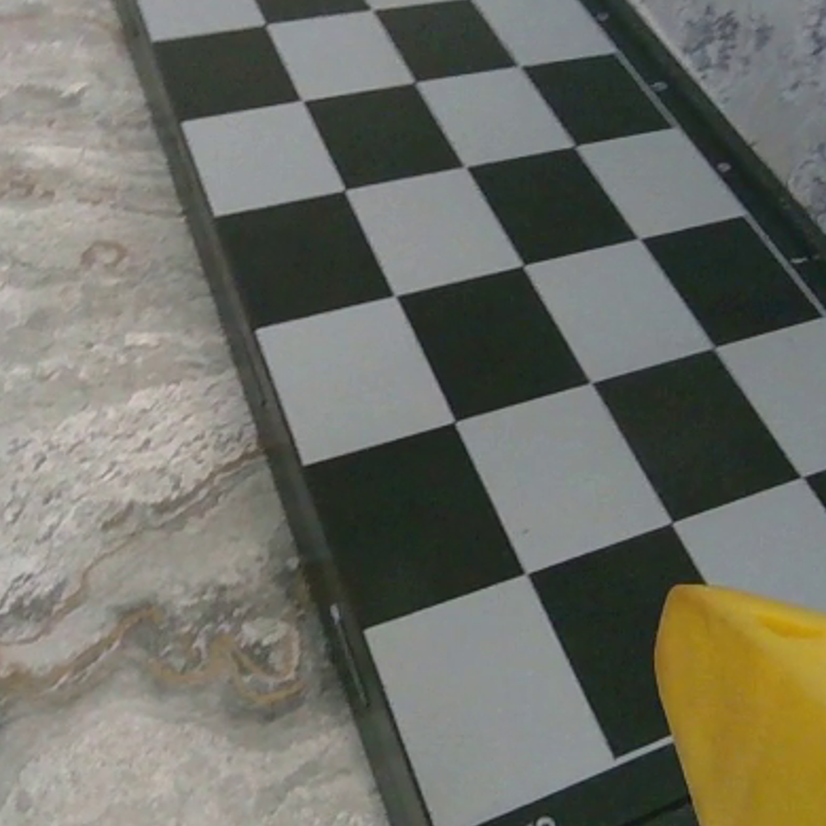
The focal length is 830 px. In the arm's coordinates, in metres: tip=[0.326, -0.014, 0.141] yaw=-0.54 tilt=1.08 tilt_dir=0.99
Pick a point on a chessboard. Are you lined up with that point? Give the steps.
Chessboard: pixel (568, 378)
Where the gripper would land, going straight down: (282, 784)
Error right in the image: about 0.072 m
Error up in the image: about 0.088 m
Image right, in the arm's axes = (cos(yaw), sin(yaw)) = (cos(-0.54), sin(-0.54)) = (0.858, -0.514)
Image up, in the arm's axes = (-sin(yaw), cos(yaw)) = (0.514, 0.858)
Move = error right * image right + error up * image up = 0.072 * (0.858, -0.514) + 0.088 * (0.514, 0.858) = (0.107, 0.038) m
New position = tip + move = (0.326, -0.014) + (0.107, 0.038) = (0.433, 0.024) m
Length of the move = sqrt(0.107^2 + 0.038^2) = 0.114 m
Lined up (within 0.02 m)? 0.114 >= 0.02, so no
